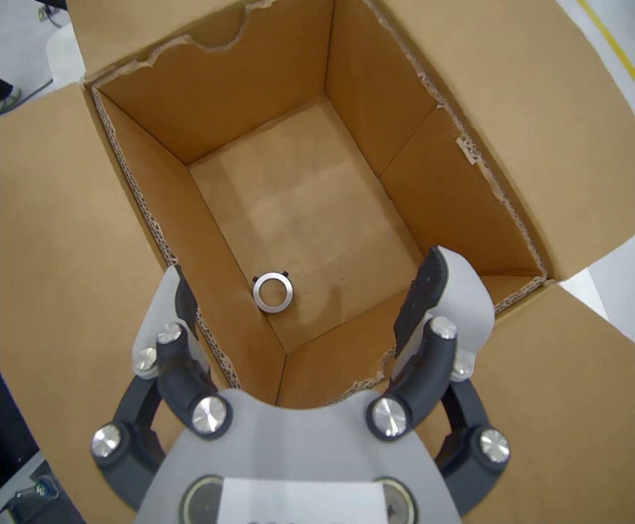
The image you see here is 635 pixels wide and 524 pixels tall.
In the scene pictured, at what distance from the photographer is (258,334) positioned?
24.2 cm

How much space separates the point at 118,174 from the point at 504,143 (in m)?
0.269

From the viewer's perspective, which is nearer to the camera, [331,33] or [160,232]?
[160,232]

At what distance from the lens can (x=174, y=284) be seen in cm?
10.0

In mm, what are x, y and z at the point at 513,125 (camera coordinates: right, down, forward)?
(143, -88, 149)

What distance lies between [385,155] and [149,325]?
0.276 meters

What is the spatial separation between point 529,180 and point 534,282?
7.0cm

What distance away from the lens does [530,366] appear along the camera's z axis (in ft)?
0.413

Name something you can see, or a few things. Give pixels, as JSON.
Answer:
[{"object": "small silver ring", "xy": [271, 294]}]

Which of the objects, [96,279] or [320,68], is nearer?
[96,279]

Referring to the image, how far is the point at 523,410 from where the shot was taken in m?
0.114

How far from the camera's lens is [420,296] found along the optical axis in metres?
0.089

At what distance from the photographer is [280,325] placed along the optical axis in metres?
0.303

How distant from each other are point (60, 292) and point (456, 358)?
21.6cm

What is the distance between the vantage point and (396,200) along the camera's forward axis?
0.982 ft

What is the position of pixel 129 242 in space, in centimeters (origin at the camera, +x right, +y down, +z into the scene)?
(-11.7, -0.7, 15.5)

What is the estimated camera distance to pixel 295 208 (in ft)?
1.026

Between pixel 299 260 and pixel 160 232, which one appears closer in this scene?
pixel 160 232
